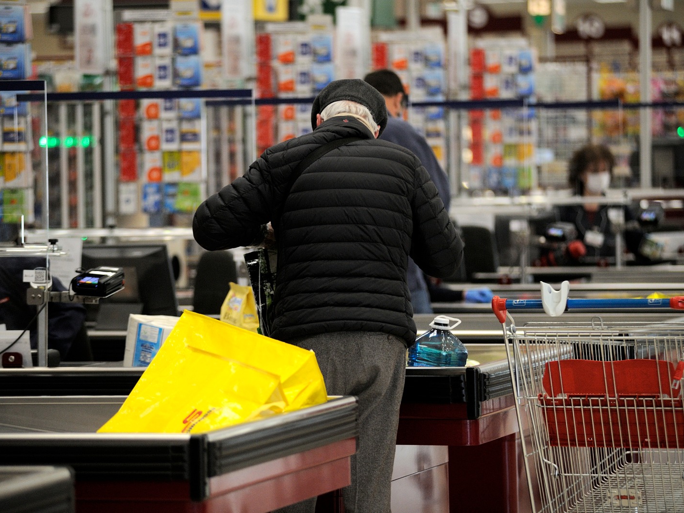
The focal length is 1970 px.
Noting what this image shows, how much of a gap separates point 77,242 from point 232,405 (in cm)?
364

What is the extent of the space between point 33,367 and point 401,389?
1468 mm

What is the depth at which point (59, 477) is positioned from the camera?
332cm

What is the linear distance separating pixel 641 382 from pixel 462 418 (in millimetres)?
856

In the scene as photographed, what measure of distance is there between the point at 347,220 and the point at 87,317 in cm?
491

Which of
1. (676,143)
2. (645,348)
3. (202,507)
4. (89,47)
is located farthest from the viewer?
(676,143)

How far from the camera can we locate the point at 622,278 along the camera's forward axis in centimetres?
1359

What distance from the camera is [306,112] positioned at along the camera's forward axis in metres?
16.8

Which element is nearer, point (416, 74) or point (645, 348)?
point (645, 348)

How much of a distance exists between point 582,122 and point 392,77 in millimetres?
18009

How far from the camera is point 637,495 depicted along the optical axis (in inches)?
204

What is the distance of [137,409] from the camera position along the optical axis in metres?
4.44

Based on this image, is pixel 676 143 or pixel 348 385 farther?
pixel 676 143

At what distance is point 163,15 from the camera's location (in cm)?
1354

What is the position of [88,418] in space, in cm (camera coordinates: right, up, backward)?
(-69, -44, -534)

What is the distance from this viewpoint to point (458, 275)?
15671 mm

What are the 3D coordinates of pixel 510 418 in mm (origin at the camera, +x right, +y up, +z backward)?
(538, -518, -6277)

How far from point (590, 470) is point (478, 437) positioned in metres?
0.44

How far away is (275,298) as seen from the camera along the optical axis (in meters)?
5.45

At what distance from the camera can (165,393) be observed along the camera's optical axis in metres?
4.46

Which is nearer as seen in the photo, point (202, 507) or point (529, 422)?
point (202, 507)

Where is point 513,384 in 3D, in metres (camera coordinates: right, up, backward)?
(0.44, -0.33, -5.07)

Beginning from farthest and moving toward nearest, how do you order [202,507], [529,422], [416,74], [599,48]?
[599,48], [416,74], [529,422], [202,507]
